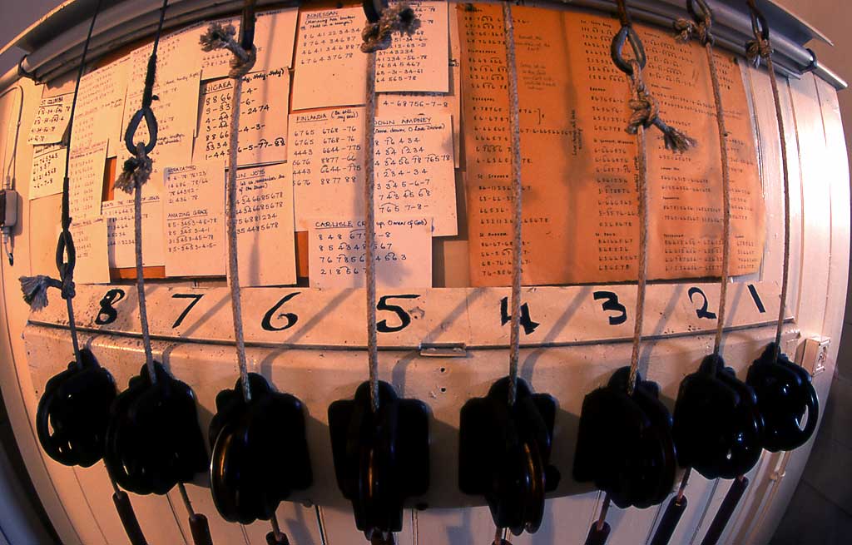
The handwritten note at column 597, row 155 measures 283 mm across.
The handwritten note at column 597, row 155 appears at a camera distance of 346 mm.
